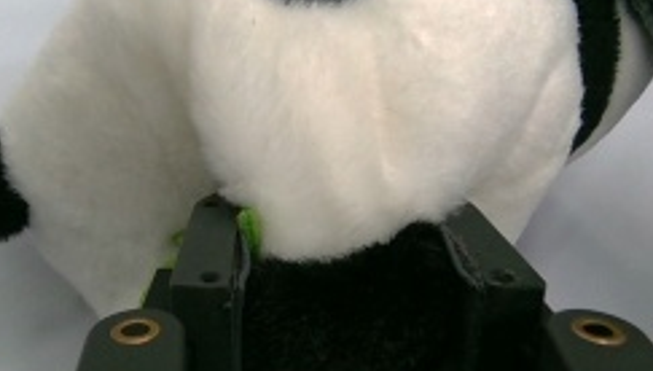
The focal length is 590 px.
measured depth of point (423, 248): 0.089 meters
point (165, 95) depth value: 0.117 meters
point (423, 248) / point (165, 95) distance: 0.062 meters
